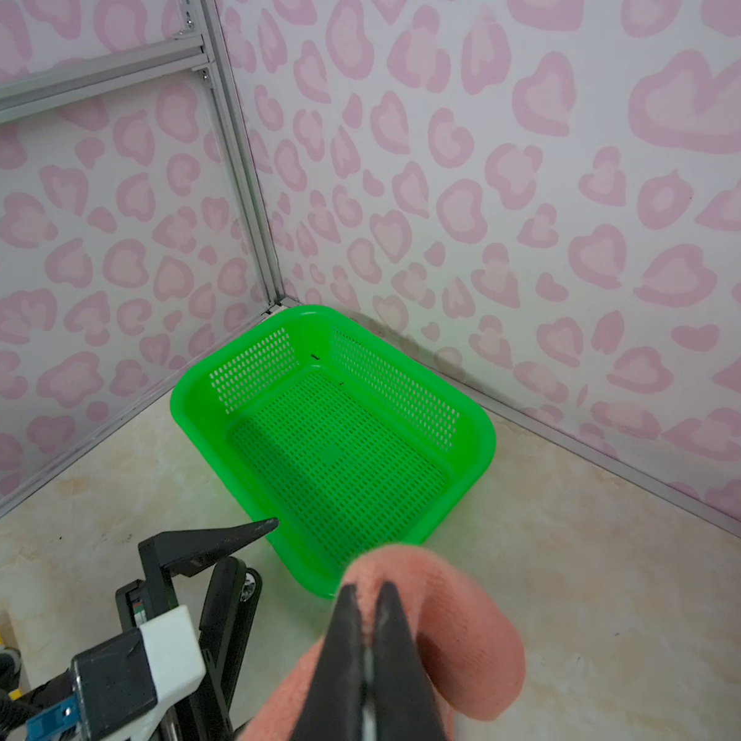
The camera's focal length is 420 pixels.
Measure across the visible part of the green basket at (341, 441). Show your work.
True span ≈ 26.2 cm
Edge pixels: (241, 504), (423, 366)
Apparent span = √((423 - 241)² + (504 - 366)²) = 228 px
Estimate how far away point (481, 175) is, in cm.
46.1
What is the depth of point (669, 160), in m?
0.351
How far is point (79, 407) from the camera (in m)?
0.663
